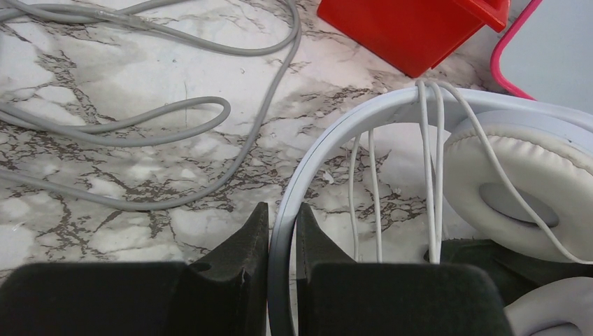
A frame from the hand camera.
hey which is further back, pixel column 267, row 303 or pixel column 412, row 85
pixel column 412, row 85
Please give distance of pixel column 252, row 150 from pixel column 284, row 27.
approx. 4.2 inches
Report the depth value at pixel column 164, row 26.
approx. 7.5 inches
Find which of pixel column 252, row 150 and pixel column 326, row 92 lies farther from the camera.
pixel column 326, row 92
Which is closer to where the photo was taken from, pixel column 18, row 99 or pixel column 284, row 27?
pixel column 18, row 99
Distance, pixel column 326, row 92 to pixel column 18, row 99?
approx. 7.2 inches
